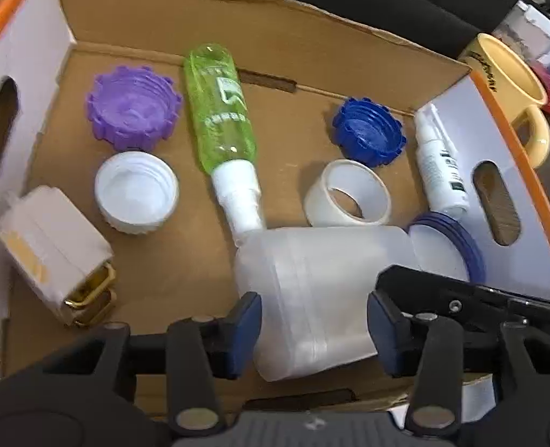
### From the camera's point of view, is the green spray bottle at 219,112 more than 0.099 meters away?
yes

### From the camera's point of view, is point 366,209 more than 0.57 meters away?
no

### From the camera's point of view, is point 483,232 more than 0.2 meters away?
yes

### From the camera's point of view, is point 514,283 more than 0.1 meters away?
yes

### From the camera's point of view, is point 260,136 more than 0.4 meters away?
no

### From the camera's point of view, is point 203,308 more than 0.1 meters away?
yes

